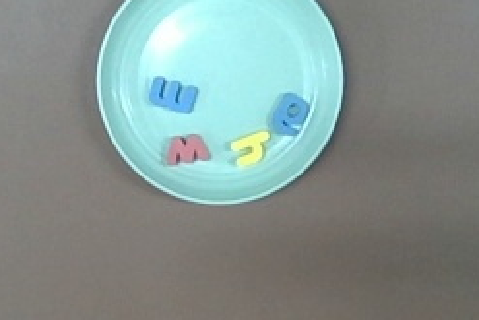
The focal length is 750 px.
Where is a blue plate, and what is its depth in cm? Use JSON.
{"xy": [222, 68], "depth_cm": 62.5}
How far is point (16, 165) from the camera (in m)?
0.64
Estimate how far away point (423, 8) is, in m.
0.62
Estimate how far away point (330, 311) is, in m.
0.67
